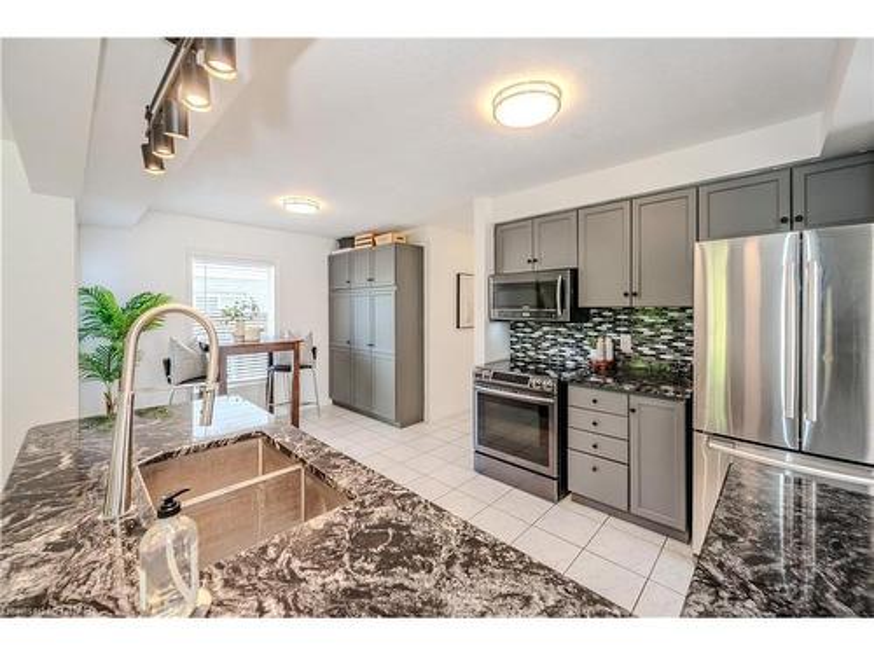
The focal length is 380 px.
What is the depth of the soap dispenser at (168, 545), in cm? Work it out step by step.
Edges: (169, 494), (172, 617)
True span ≈ 20.1 cm
Apparent span = √((172 - 169)² + (617 - 494)²) = 123 px
Distance = focal length × true span / apparent span = 380 × 20.1 / 123 = 62.1 cm
